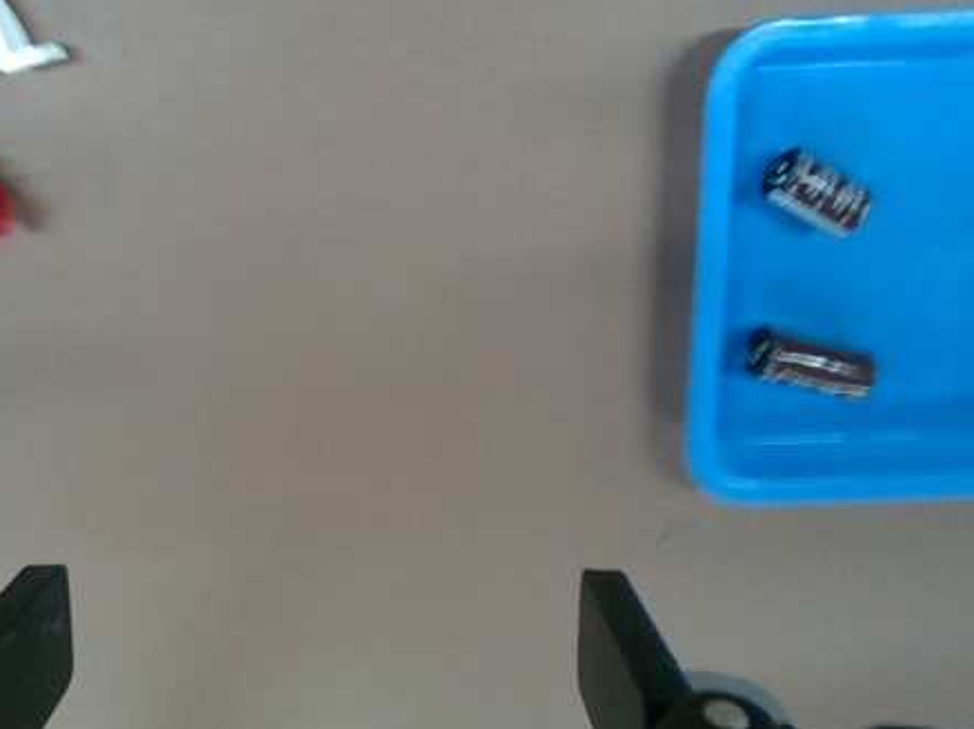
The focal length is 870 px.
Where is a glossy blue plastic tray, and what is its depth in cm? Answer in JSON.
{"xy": [952, 107], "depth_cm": 45.0}
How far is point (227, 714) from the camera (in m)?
0.570
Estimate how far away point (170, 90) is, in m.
0.458
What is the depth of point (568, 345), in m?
0.494
